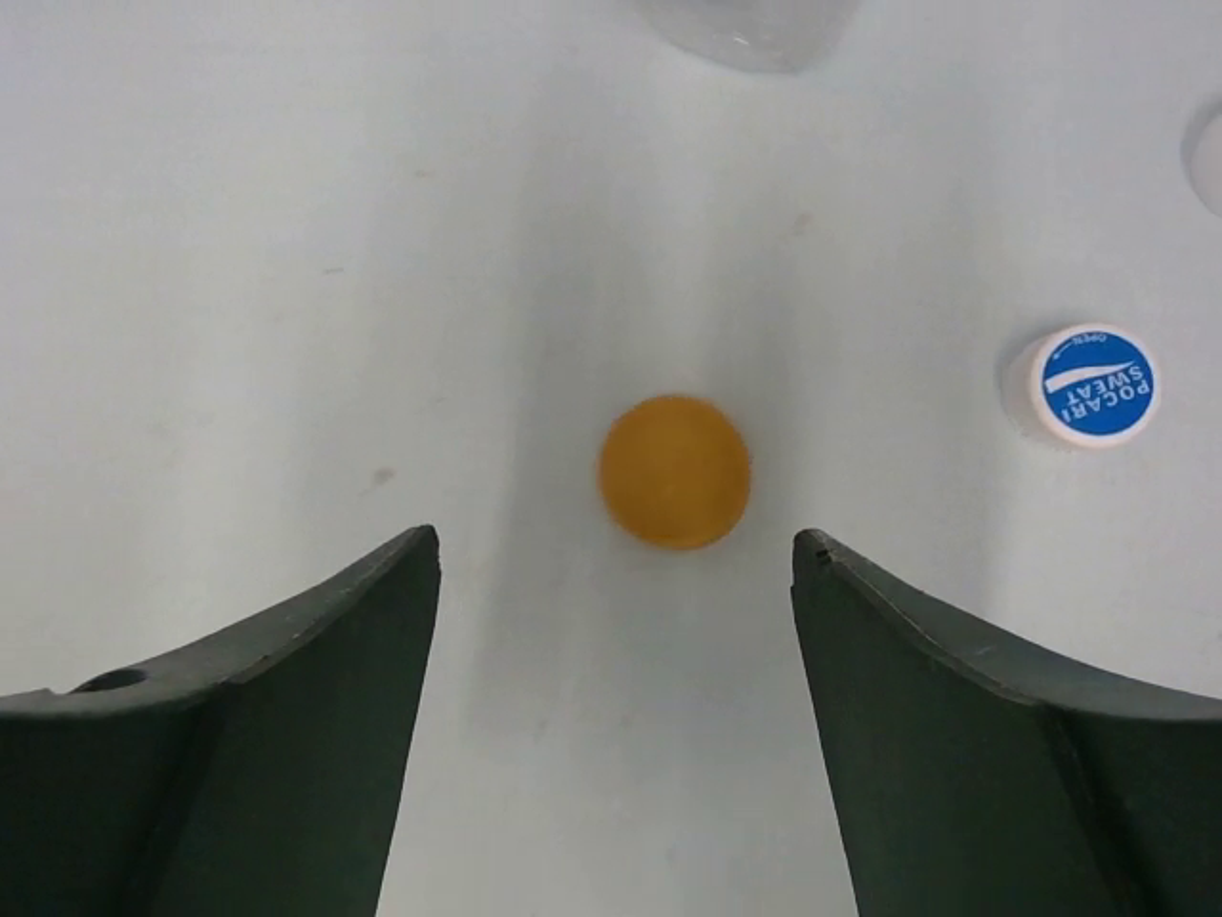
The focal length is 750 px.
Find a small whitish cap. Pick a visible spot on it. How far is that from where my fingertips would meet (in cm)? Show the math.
Where the fingertips would meet: at (613, 548), depth ≈ 14.9 cm
Small whitish cap: at (1083, 390), depth ≈ 17.0 cm
Forward = object depth − fingertip depth = 17.0 − 14.9 = 2.1 cm
Right of the fingertips ≈ 10.8 cm
Down from the fingertips ≈ -3.4 cm
Distance = √(forward² + right² + down²) = √(2.1² + 10.8² + (-3.4)²) = 11.5 cm
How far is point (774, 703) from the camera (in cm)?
18.8
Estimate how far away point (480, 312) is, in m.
0.206
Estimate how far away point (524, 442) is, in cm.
20.2
